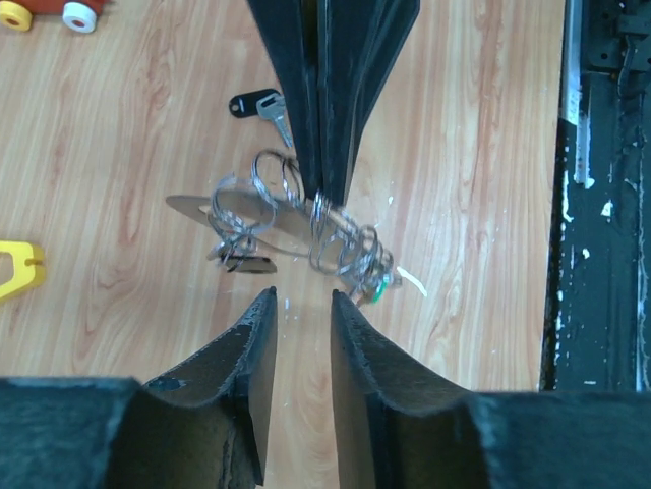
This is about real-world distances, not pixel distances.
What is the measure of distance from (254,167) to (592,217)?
0.956 ft

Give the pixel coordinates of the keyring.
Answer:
(265, 210)

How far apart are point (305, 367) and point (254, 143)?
20.1 centimetres

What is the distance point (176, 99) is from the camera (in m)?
0.403

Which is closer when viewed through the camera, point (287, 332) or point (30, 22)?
point (287, 332)

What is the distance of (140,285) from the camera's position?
371 mm

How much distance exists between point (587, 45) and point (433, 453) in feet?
1.547

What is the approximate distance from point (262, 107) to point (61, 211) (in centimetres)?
20.3

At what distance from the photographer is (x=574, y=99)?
40.4 cm

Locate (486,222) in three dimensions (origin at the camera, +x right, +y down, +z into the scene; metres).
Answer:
(0.138, -0.019, 0.382)

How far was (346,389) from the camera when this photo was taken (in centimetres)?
9.3

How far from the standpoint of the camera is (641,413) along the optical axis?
0.113 feet

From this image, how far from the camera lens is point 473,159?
0.392 m

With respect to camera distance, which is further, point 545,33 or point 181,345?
point 545,33

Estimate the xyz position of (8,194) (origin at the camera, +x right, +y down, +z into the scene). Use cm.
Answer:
(-28.8, -4.6, 38.6)

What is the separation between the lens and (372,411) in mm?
63

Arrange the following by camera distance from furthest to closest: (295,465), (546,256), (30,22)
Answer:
(30,22), (546,256), (295,465)

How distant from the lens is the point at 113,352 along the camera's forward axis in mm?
361
